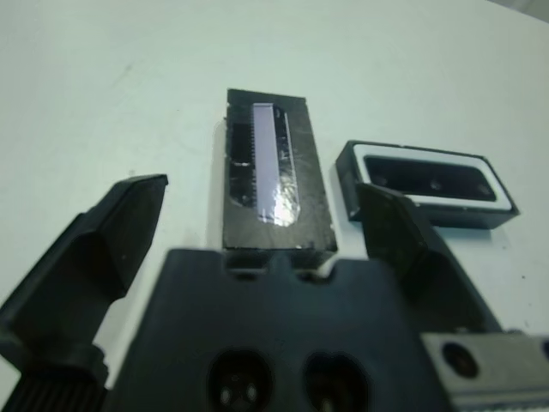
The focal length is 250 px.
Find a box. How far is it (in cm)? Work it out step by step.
Position in the image: (275, 206)
Edges: (225, 177), (323, 180)
Apparent size = sqrt((323 - 225)^2 + (180 - 177)^2) = 98 px
Real size ≈ 5.4 cm
Depth = focal length * real size / apparent size = 250 * 5.4 / 98 = 13.8 cm
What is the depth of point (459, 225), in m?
0.177
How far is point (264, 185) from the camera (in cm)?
13.2
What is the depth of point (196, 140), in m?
0.181
